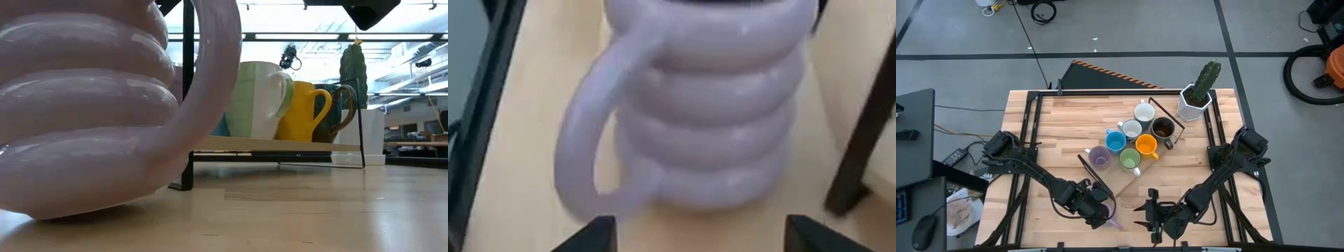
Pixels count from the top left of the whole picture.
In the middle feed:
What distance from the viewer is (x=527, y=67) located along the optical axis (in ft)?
1.086

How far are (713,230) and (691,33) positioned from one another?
0.376ft

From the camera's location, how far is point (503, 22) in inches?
14.24

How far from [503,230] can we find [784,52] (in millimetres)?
162

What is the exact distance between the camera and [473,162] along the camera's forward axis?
11.04 inches

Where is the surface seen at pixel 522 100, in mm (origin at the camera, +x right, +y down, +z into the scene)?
(-92, -15, 312)

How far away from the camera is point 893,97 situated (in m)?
0.191

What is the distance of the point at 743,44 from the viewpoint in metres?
0.181

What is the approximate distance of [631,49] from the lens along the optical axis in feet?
0.576

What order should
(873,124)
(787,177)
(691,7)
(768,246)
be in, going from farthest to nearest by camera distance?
(787,177) > (768,246) > (873,124) > (691,7)

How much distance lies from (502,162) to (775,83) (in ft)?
0.534

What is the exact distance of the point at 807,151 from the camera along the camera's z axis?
0.938ft

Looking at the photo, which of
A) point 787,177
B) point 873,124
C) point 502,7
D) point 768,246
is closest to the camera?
point 873,124

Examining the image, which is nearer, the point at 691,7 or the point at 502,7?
the point at 691,7

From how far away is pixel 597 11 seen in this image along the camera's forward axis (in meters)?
0.369

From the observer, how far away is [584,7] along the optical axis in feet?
1.224

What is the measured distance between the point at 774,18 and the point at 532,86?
0.185 m

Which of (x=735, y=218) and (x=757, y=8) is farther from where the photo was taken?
(x=735, y=218)

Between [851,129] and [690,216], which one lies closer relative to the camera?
[690,216]

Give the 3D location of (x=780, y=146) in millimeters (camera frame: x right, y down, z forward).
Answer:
(49, 10, 233)

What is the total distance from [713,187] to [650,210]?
0.178ft

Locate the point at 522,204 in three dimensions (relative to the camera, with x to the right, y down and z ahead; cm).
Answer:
(-7.8, 4.1, 26.3)

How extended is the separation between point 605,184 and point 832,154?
127 millimetres
